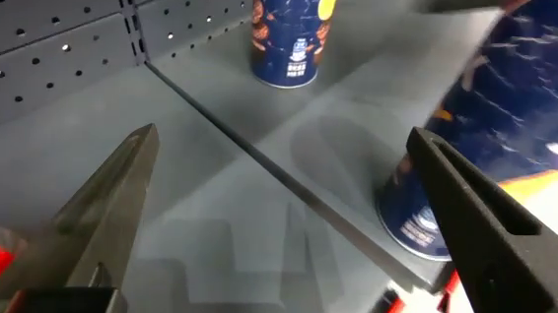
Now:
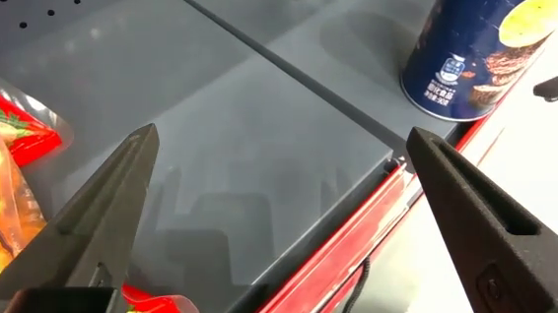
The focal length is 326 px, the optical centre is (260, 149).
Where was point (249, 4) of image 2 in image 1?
[237, 93]
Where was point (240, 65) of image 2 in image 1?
[227, 167]
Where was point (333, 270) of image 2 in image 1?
out of view
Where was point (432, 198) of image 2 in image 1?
on the gripper
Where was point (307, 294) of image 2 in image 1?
out of view
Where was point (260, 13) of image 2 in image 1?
[248, 104]
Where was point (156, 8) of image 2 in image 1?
[137, 93]
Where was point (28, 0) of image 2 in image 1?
out of view
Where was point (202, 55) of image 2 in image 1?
[186, 154]
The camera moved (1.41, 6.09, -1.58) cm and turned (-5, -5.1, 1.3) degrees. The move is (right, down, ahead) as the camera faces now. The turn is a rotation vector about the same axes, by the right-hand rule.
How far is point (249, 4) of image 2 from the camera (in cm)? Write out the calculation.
Match in image 1: (237, 93)
Lens distortion: small
Corrected for the turn = (237, 93) rotated by (5, 5.1, -1.3) degrees = (264, 64)
Disparity in y = 64 − 4 = 60 px
Pixels from centre = 64 − 149 = -85 px
Depth = (focal length × move down − pixels from centre × move ahead) ÷ disparity = (326 × 6.09 − (-85) × (-1.58)) ÷ 60 = (1985.34 − 134.3) ÷ 60 = 1851.04 ÷ 60 = 30.9 cm
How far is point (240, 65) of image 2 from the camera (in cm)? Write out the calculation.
Match in image 1: (227, 167)
Lens distortion: small
Corrected for the turn = (227, 167) rotated by (5, 5.1, -1.3) degrees = (256, 139)
Disparity in y = 139 − 65 = 74 px
Pixels from centre = 139 − 149 = -10 px
Depth = (focal length × move down − pixels from centre × move ahead) ÷ disparity = (326 × 6.09 − (-10) × (-1.58)) ÷ 74 = (1985.34 − 15.8) ÷ 74 = 1969.54 ÷ 74 = 26.6 cm
